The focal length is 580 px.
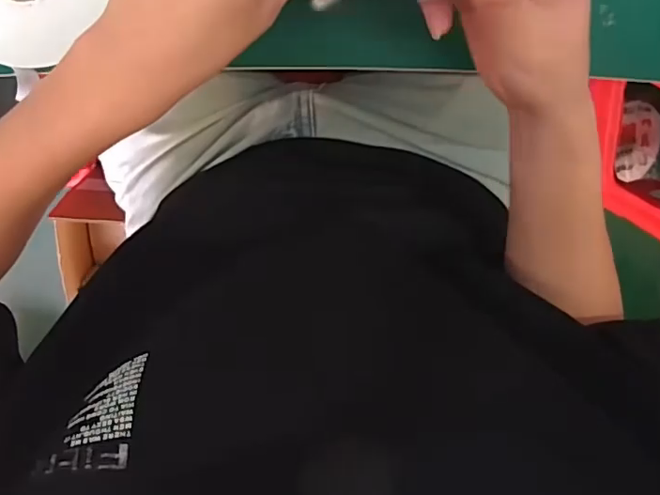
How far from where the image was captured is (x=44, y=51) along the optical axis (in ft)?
1.008

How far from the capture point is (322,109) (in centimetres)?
46.3

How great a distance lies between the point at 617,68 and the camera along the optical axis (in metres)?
0.356

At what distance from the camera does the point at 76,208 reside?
92.8cm

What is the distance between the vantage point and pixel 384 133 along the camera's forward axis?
470 mm

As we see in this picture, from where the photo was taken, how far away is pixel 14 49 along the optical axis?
30.7 cm

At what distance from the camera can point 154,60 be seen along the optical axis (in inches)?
9.45
